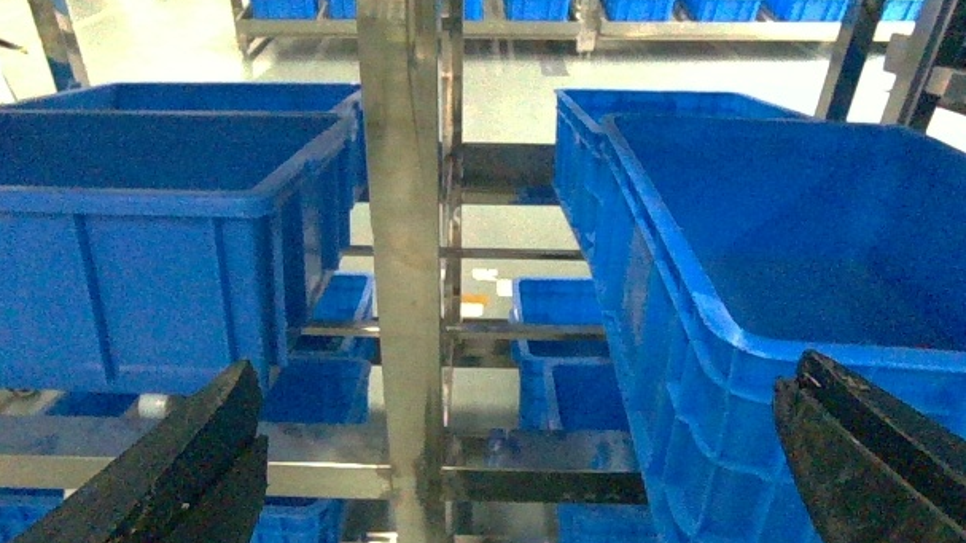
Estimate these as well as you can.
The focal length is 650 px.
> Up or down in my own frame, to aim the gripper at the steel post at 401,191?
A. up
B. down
B
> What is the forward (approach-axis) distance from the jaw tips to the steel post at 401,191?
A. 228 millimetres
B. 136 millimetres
A
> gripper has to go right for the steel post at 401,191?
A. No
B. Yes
A
